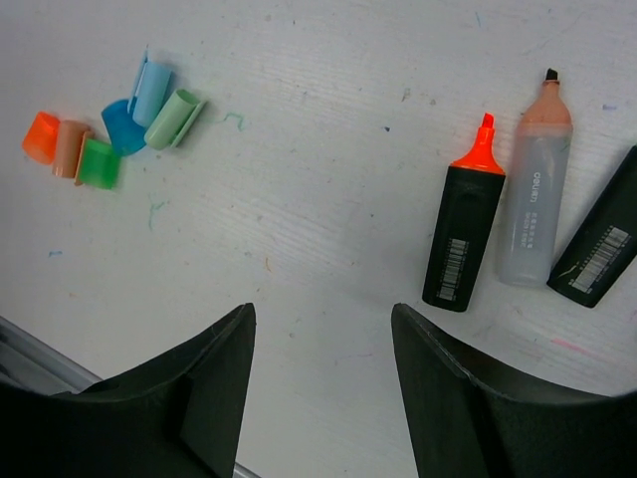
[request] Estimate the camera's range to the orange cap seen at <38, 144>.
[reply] About 28.5 cm.
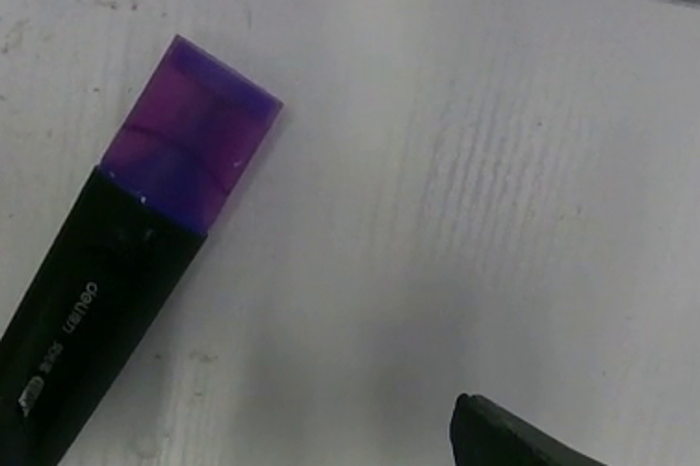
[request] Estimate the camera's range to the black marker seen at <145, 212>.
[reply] About 14.5 cm.
